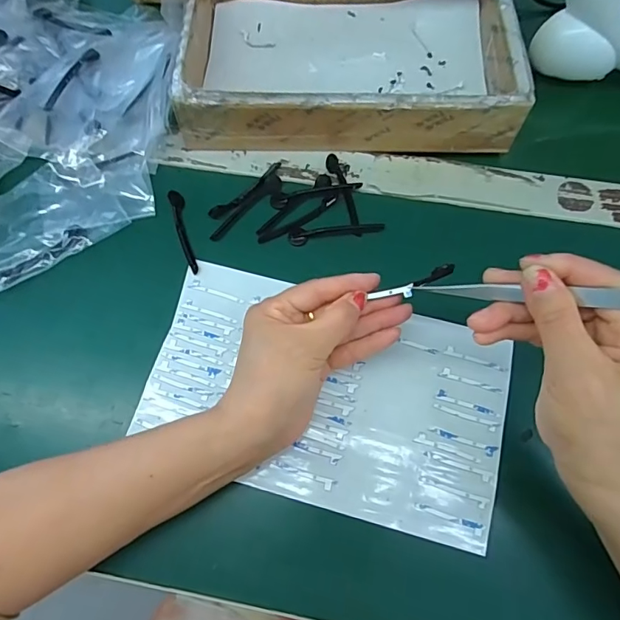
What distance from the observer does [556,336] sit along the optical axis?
223 millimetres

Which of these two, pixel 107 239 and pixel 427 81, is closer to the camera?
pixel 107 239

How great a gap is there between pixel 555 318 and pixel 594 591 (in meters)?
0.195

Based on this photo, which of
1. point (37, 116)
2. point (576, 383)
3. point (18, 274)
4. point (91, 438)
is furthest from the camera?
point (37, 116)

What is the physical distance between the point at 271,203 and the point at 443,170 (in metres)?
0.144

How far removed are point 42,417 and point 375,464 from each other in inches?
9.04

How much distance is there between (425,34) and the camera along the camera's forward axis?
0.417 metres

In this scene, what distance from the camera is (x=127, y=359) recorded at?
33.4 centimetres

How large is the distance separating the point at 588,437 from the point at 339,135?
274 mm

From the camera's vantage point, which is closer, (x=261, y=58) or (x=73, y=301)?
(x=73, y=301)

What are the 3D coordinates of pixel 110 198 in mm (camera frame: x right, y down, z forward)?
(-162, -90, 373)

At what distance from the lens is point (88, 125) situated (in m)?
0.376

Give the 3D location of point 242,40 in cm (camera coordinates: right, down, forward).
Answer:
(-6.2, -24.6, 41.7)

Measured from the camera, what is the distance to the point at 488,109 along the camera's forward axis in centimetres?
34.7

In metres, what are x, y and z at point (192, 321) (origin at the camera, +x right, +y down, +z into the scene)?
(-0.087, 0.008, 0.345)

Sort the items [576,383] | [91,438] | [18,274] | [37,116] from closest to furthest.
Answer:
1. [576,383]
2. [91,438]
3. [18,274]
4. [37,116]

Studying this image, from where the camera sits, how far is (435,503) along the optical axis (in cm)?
30.8

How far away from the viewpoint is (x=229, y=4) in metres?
0.432

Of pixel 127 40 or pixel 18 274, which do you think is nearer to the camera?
pixel 18 274

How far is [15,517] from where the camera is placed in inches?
9.75

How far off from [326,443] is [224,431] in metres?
0.084

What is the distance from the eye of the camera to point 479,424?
0.322 meters

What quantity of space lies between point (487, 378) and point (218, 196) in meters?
0.245
